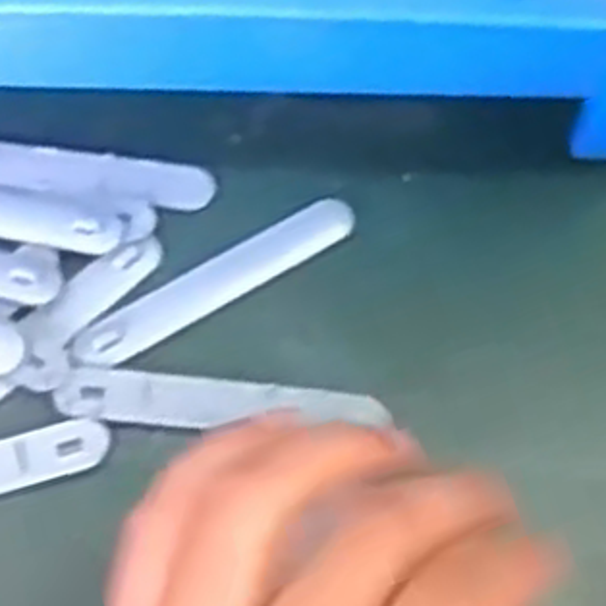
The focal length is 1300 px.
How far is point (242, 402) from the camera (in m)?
0.371
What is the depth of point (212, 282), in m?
0.395
